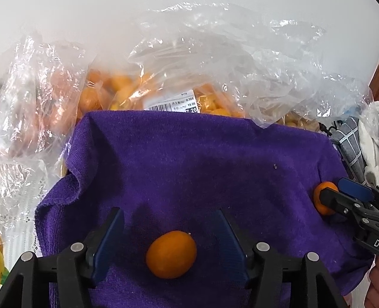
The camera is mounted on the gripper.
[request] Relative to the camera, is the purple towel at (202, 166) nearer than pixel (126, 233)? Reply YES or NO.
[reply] NO.
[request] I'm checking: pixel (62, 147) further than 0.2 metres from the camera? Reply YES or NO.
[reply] NO.
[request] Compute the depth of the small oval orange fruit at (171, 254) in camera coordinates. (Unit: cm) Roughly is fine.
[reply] Around 10 centimetres.
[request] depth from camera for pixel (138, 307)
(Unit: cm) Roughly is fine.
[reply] Around 9 centimetres.
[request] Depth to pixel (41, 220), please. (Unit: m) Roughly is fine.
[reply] Around 0.08 metres.
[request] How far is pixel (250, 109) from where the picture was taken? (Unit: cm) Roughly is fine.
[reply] Around 20 centimetres.
